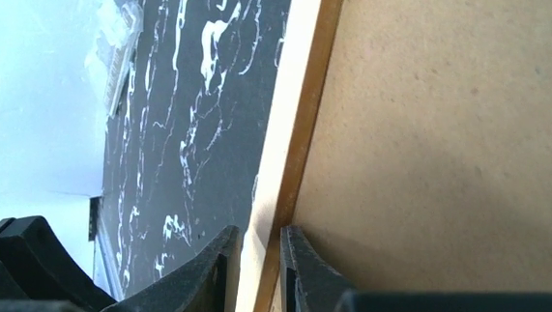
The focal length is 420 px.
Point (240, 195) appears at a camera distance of 8 inches.
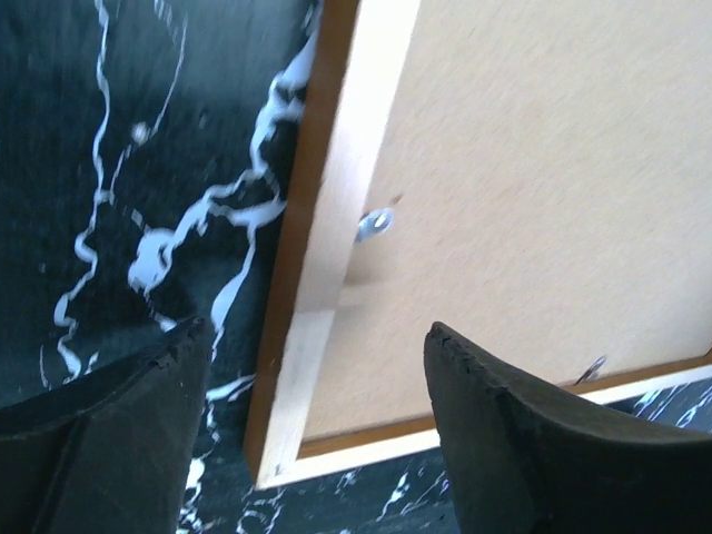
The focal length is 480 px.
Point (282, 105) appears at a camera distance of 5 inches.
